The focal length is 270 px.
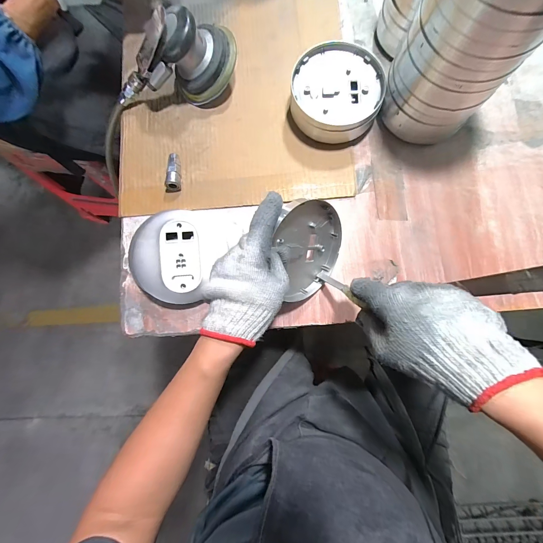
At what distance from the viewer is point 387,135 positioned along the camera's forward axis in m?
0.439

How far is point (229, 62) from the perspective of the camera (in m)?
0.412

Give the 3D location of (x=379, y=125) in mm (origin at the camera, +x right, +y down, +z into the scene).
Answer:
(175, -236, 443)

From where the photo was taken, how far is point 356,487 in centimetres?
28.6

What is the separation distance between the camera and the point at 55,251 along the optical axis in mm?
1043

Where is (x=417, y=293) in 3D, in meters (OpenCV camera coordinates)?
(0.131, 0.020, 0.246)

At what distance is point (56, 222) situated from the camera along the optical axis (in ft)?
3.411

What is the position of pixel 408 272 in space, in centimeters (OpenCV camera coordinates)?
(20.3, 0.1, 40.8)

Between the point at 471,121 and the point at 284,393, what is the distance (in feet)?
1.763

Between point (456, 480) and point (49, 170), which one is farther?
point (456, 480)

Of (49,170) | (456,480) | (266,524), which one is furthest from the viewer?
(456,480)

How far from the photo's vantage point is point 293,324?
1.330 feet

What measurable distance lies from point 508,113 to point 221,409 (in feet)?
2.190

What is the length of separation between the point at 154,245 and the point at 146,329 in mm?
127

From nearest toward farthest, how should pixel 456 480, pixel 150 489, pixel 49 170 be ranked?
pixel 150 489
pixel 49 170
pixel 456 480

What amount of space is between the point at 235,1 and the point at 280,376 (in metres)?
0.661

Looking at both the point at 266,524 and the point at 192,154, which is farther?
the point at 192,154

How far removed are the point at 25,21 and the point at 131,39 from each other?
0.153 meters

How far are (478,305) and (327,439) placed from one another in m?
0.288

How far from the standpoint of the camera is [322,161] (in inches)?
17.08

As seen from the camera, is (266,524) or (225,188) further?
(225,188)

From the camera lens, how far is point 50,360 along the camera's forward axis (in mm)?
1074

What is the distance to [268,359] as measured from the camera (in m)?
0.490
